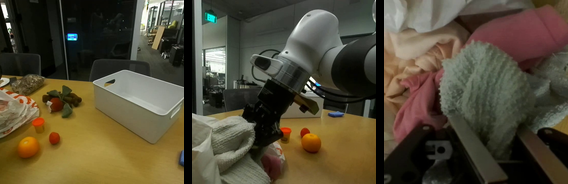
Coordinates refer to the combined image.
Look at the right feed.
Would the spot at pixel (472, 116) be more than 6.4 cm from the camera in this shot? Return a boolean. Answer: True
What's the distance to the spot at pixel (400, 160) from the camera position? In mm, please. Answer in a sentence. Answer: In camera coordinates, the spot at pixel (400, 160) has a depth of 86 mm.
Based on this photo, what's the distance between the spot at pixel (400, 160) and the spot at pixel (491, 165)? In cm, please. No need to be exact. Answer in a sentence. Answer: In the real scene, the spot at pixel (400, 160) and the spot at pixel (491, 165) are separated by 4 cm, point to point.
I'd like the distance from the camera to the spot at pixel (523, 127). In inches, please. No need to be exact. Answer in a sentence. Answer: From the lens, the spot at pixel (523, 127) is about 5 in away.
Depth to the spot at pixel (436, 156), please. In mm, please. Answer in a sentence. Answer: The z-distance from the camera to the spot at pixel (436, 156) is 110 mm.
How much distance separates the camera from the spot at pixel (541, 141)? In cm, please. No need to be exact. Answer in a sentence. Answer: The spot at pixel (541, 141) appears at a camera distance of 10 cm.
